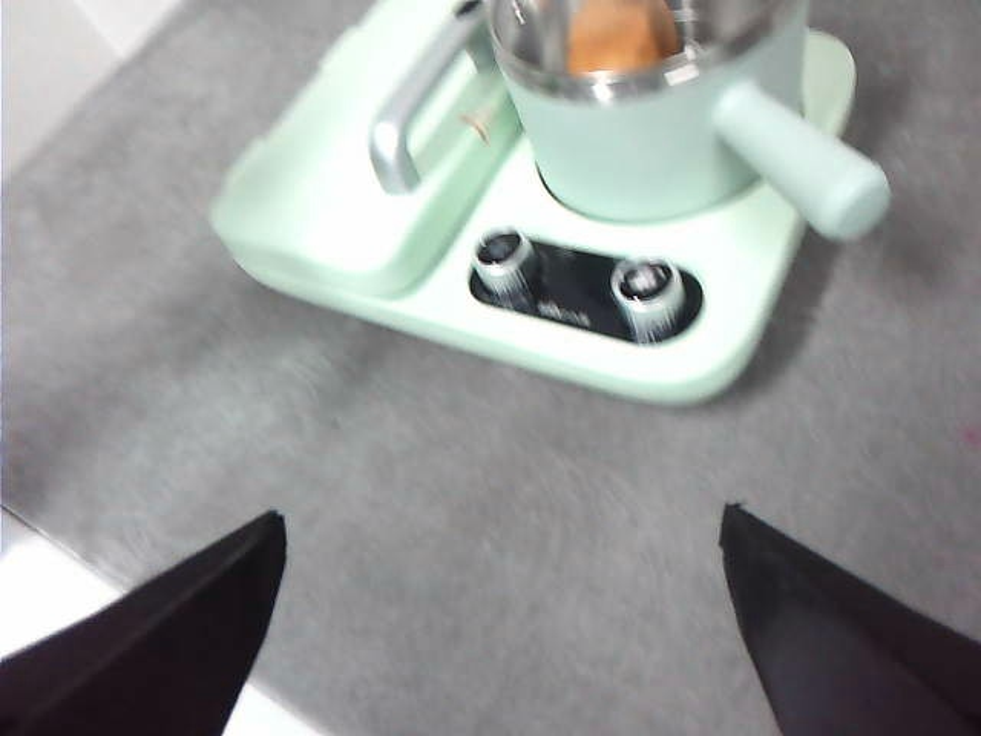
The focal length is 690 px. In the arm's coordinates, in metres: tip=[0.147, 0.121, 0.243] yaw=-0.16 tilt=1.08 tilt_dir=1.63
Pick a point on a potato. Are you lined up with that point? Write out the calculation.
Potato: pixel (618, 37)
Where the gripper would land, going straight down: below the image
Gap right in the image ≈ 0.030 m
Gap up in the image ≈ 0.283 m
Image right, in the arm's axes = (cos(yaw), sin(yaw)) = (cos(-0.16), sin(-0.16)) = (0.987, -0.159)
Image up, in the arm's axes = (-sin(yaw), cos(yaw)) = (0.159, 0.987)
Move = gap right × image right + gap up × image up = 0.030 × (0.987, -0.159) + 0.283 × (0.159, 0.987) = (0.075, 0.275) m
Target = tip + move = (0.147, 0.121) + (0.075, 0.275) = (0.222, 0.396) m
Distance to move = √(0.075² + 0.275²) = 0.285 m
Lined up (within 0.02 m)? 0.285 ≥ 0.02, so no
